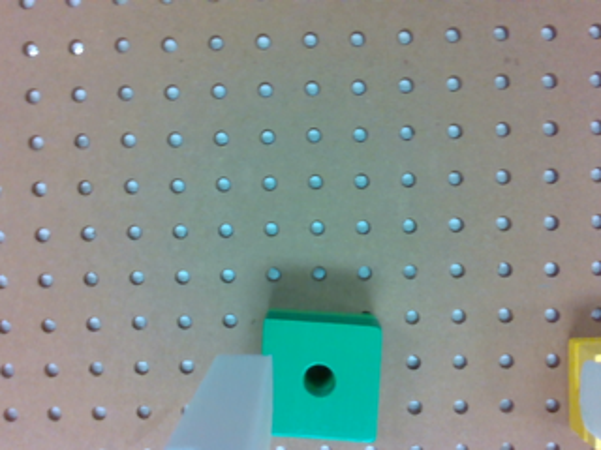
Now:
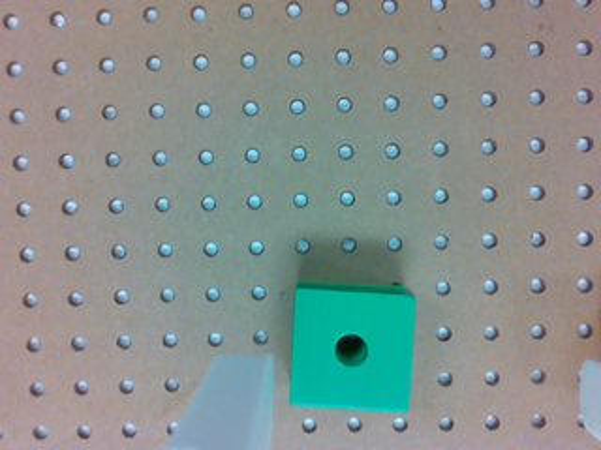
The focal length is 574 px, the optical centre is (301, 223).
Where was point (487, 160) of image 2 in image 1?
[454, 191]
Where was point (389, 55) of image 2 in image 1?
[357, 87]
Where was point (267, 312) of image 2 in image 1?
[238, 339]
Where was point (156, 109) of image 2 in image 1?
[128, 138]
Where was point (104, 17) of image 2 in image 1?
[76, 47]
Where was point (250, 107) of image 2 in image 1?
[221, 137]
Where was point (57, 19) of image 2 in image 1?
[30, 49]
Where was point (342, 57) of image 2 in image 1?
[311, 88]
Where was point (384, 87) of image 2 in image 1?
[352, 118]
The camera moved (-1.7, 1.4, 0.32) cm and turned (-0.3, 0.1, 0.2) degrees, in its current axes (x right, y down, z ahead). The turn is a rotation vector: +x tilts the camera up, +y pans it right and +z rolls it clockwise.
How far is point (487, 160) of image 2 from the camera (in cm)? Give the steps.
Same point in image 1: (454, 191)
Lens distortion: small
Without the rotation = (454, 191) rotated by (0.3, -0.1, -0.2) degrees = (453, 187)
Shift in x = 453 - 487 = -34 px
Pixels from centre = 453 - 301 = 152 px
Depth = (focal length * move right - pixels from centre * move ahead) / shift = (574 * (-1.7) - 152 * 0.32) / (-34) = (-975.8 - 48.64) / (-34) = -1024.44 / (-34) = 30.1 cm
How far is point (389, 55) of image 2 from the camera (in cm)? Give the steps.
Same point in image 1: (357, 87)
Lens distortion: small
Without the rotation = (357, 87) rotated by (0.3, -0.1, -0.2) degrees = (356, 84)
Shift in x = 356 - 389 = -33 px
Pixels from centre = 356 - 301 = 55 px
Depth = (focal length * move right - pixels from centre * move ahead) / shift = (574 * (-1.7) - 55 * 0.32) / (-33) = (-975.8 - 17.6) / (-33) = -993.4 / (-33) = 30.1 cm
